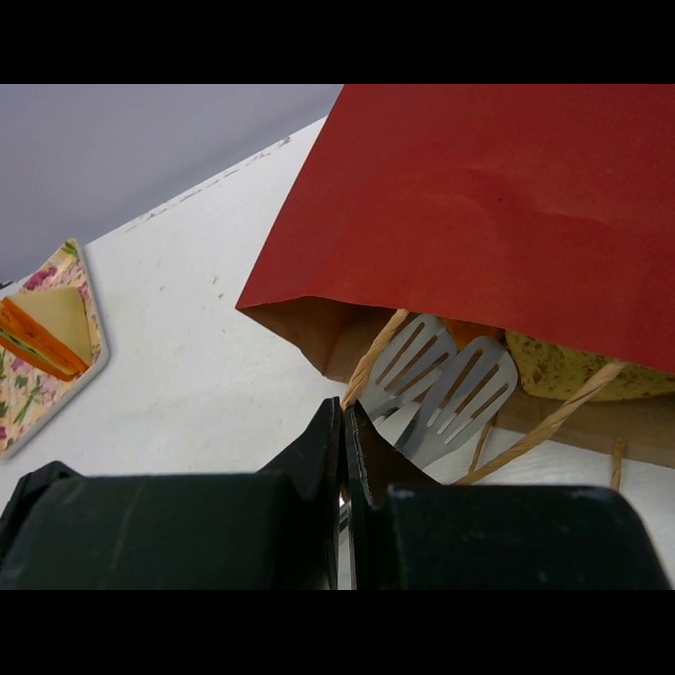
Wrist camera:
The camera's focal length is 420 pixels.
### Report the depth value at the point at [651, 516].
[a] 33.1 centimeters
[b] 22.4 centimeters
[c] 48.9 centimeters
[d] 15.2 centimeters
[b] 22.4 centimeters

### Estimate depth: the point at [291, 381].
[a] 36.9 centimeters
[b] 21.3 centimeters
[a] 36.9 centimeters

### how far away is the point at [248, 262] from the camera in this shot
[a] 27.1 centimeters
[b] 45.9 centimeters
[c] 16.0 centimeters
[b] 45.9 centimeters

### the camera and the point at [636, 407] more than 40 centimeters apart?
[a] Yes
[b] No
[b] No

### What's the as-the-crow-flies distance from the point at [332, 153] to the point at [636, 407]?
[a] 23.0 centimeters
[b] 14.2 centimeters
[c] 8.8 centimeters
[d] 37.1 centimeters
[a] 23.0 centimeters

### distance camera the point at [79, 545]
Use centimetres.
3.1 centimeters

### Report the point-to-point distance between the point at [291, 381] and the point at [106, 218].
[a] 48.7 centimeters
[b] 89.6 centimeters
[a] 48.7 centimeters

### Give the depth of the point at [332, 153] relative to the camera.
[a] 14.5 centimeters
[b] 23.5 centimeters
[b] 23.5 centimeters

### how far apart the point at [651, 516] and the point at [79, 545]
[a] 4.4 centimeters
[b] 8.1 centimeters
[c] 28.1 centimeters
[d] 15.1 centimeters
[c] 28.1 centimeters

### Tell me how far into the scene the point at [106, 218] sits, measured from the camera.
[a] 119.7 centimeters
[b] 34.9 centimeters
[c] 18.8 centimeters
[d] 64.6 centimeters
[d] 64.6 centimeters

